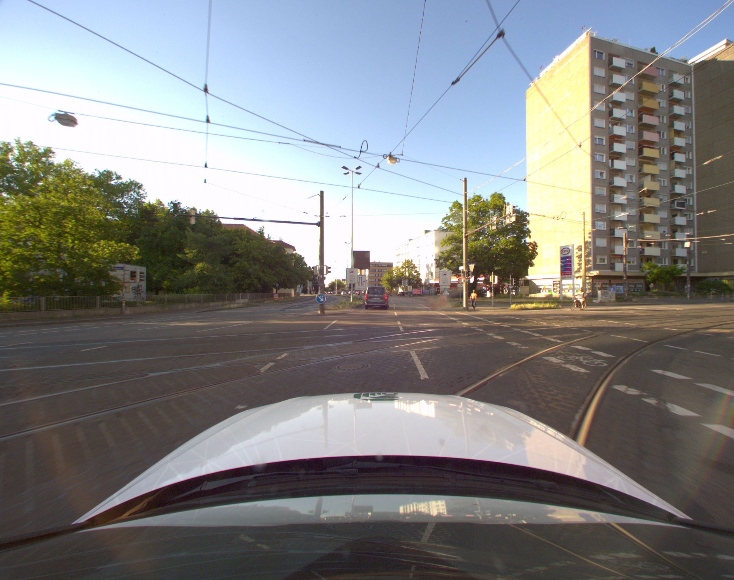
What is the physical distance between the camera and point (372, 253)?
36872 millimetres

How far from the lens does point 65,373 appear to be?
534 centimetres

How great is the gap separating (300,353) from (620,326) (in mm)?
13485

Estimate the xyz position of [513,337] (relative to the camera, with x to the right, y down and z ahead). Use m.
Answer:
(4.70, 1.61, 9.15)

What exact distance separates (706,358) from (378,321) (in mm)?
10840

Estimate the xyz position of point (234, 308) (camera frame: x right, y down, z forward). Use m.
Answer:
(-14.57, 2.14, 28.95)

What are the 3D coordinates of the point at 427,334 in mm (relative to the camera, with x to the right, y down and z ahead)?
(1976, 1646, 9849)

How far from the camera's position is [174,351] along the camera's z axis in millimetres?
7288

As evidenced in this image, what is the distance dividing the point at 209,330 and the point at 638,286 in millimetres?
62217

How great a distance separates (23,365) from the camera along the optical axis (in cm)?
591

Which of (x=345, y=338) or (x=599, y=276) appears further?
(x=599, y=276)

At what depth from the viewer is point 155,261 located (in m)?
40.5

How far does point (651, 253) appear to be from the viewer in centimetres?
4601

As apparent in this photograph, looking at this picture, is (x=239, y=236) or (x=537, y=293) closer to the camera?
(x=239, y=236)

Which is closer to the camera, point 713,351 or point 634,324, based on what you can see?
point 713,351

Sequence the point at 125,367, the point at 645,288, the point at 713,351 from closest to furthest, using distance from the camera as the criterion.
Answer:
the point at 125,367 → the point at 713,351 → the point at 645,288

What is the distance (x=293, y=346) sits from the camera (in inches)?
314

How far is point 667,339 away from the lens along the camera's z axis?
8.61 metres

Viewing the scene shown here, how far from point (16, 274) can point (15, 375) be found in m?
17.0

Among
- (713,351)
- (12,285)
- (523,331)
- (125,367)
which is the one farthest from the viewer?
(12,285)

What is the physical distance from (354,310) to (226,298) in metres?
20.2

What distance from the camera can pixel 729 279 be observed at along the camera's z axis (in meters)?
46.4

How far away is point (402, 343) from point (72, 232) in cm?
2239
